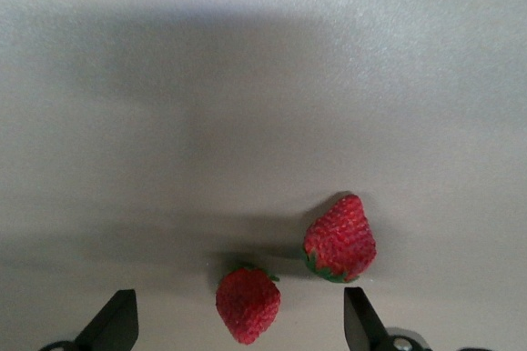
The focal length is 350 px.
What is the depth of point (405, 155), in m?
0.155
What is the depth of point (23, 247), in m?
0.178
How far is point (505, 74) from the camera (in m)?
0.142
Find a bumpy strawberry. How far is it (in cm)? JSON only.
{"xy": [339, 243], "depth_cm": 14.6}
